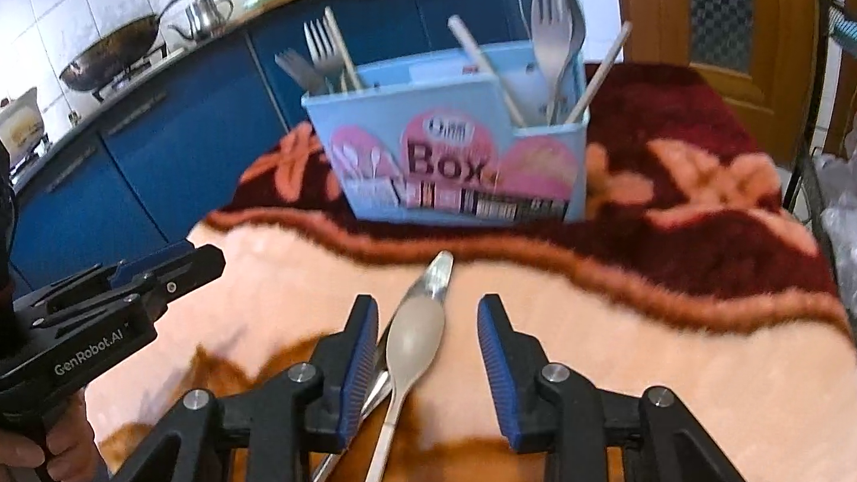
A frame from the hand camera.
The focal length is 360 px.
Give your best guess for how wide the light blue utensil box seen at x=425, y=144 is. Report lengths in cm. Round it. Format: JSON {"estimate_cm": 13}
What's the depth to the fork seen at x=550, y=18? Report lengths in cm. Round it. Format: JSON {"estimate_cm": 20}
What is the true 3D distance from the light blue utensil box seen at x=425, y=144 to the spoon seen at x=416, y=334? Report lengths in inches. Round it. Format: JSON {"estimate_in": 4}
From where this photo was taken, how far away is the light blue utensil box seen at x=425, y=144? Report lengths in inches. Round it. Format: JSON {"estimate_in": 9}
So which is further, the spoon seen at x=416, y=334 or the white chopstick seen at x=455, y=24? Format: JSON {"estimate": "white chopstick"}
